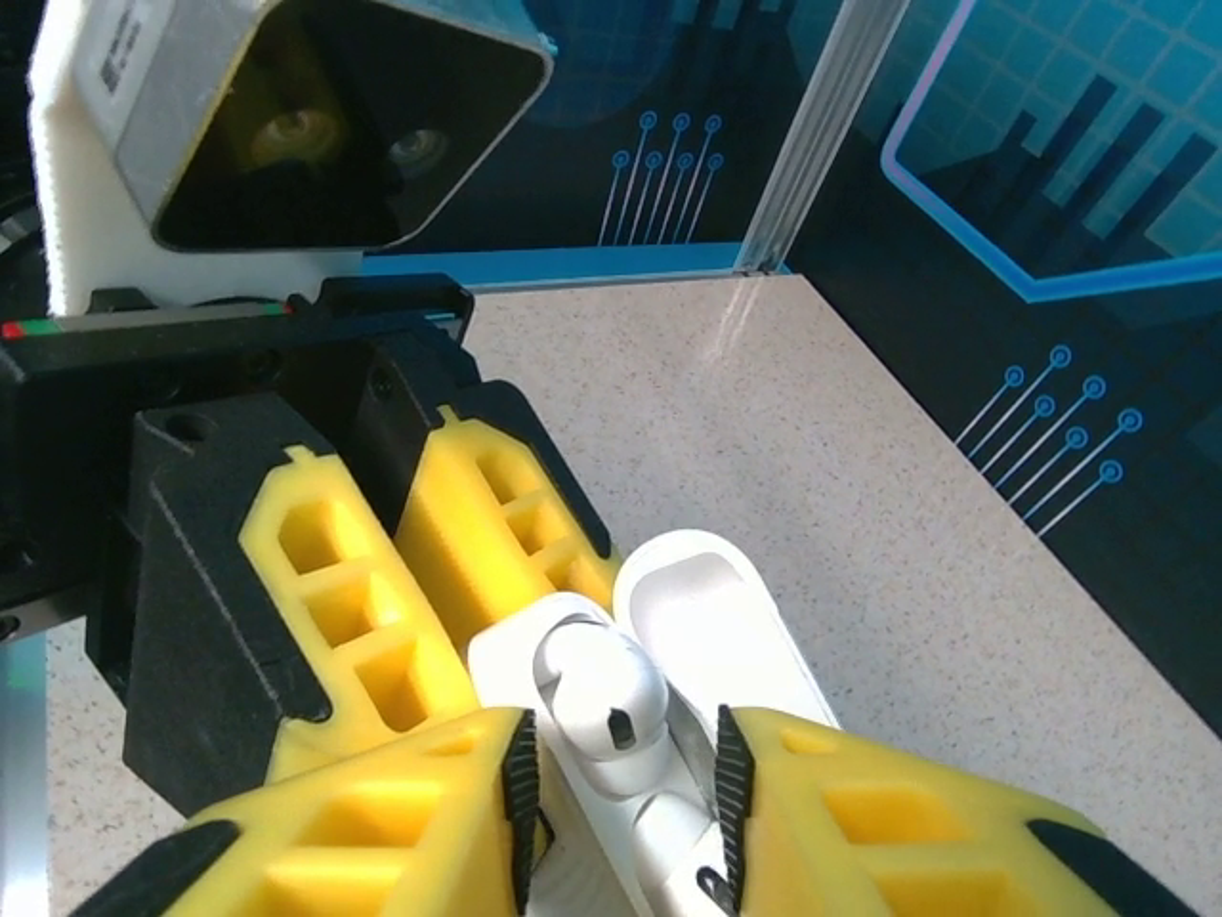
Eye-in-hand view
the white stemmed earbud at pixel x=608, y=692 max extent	2.4 centimeters
